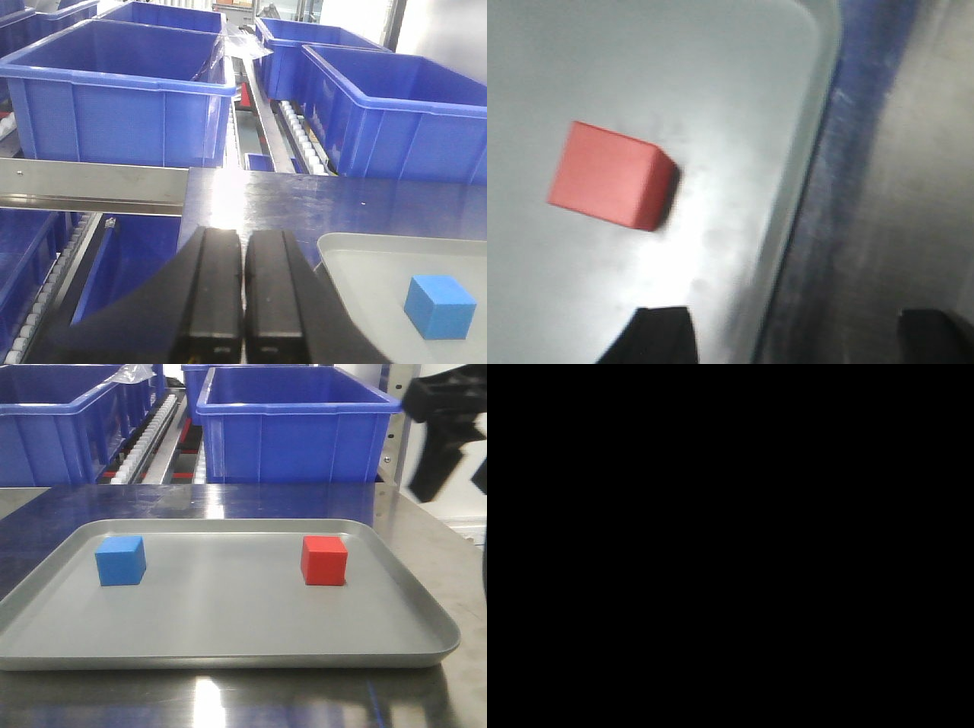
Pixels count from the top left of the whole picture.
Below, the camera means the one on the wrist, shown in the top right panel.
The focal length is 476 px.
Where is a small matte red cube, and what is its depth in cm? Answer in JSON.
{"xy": [607, 176], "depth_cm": 19.4}
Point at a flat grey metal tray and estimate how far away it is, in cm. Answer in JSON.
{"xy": [719, 117], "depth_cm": 24.1}
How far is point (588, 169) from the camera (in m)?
0.193
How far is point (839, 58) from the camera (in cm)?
24.7
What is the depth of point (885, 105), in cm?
24.8
